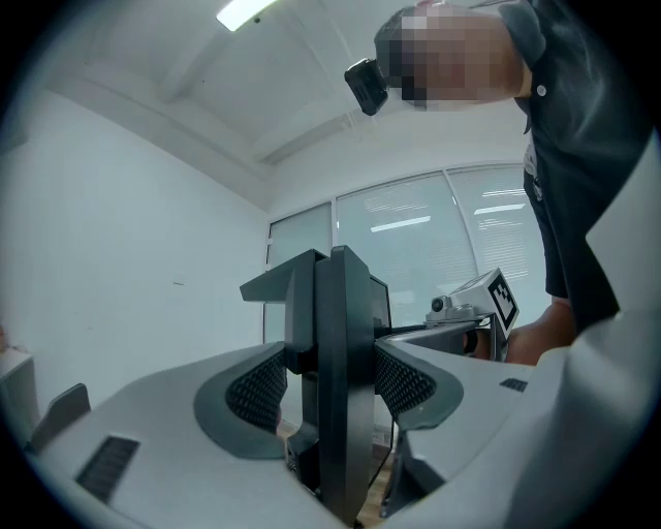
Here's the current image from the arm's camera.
### Quick one: how much further out is the point at (259, 161) than the point at (208, 289)? Reply in plain English.
2.6 feet.

### Quick one: how much further out is the point at (302, 209) than the point at (372, 168)? Reply in plain English.
0.9 feet.

### Quick one: how much further out is the point at (262, 196) than the point at (217, 238)? Reply in plain English.
2.4 feet.

### How far from the point at (262, 196) is the point at (233, 223)? Reply in plain English.
approx 2.6 feet

### How far is the point at (233, 223) from where the picture was taken? Reply in plain English.
It's 4.9 feet away.

### Estimate the real-world distance between the point at (259, 161) and the point at (302, 209). Reply in plain English.
It's about 4.1 feet.

